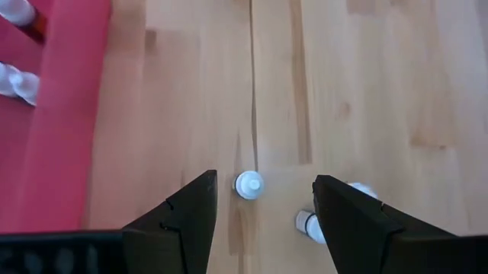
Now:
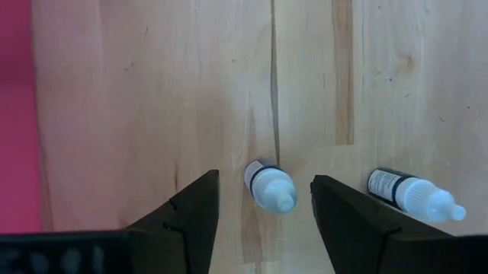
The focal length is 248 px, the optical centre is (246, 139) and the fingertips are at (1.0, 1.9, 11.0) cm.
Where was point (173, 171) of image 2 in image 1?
[180, 178]
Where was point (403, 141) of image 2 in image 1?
[348, 162]
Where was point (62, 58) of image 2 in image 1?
[115, 99]
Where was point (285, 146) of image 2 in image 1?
[262, 164]
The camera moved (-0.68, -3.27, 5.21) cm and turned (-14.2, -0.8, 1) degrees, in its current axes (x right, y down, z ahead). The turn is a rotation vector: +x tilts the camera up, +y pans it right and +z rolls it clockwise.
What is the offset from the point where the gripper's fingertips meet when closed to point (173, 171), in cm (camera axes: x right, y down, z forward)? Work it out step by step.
In image 1: (180, 178)
Lens distortion: small
Corrected for the turn = (180, 178) rotated by (14.2, 0.8, -1) degrees = (184, 117)
Disparity in y = 117 - 171 = -54 px
Pixels from centre = 117 - 139 = -22 px
Depth = (focal length * move down - pixels from centre * move ahead) / disparity = (248 * (-3.27) - (-22) * 5.21) / (-54) = (-810.96 - (-114.62)) / (-54) = -696.34 / (-54) = 12.9 cm
Right of the camera = (x - centre x) * depth / focal length = (173 - 246) * 12.9 / 248 = -3.8 cm
Down from the camera = (y - centre y) * depth / focal length = (171 - 139) * 12.9 / 248 = 1.7 cm
Offset = (right, down, depth) - fingertips = (-3.8, 1.7, 12.9) - (1.0, 1.9, 11.0) = (-4.8, -0.2, 1.9) cm
Is that point where the fingertips would close? no
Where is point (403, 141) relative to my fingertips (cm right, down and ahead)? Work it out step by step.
In image 1: (348, 162)
Lens distortion: small
Corrected for the turn = (348, 162) rotated by (14.2, 0.8, -1) degrees = (353, 98)
Disparity in x = 353 - 403 = -50 px
Pixels from centre = 353 - 246 = 107 px
Depth = (focal length * move right - pixels from centre * move ahead) / disparity = (248 * (-0.68) - 107 * 5.21) / (-50) = (-168.64 - 557.47) / (-50) = -726.11 / (-50) = 14.5 cm
Right of the camera = (x - centre x) * depth / focal length = (403 - 246) * 14.5 / 248 = 9.2 cm
Down from the camera = (y - centre y) * depth / focal length = (141 - 139) * 14.5 / 248 = 0.1 cm
Offset = (right, down, depth) - fingertips = (9.2, 0.1, 14.5) - (1.0, 1.9, 11.0) = (8.2, -1.8, 3.5) cm
Is that point where the fingertips would close? no
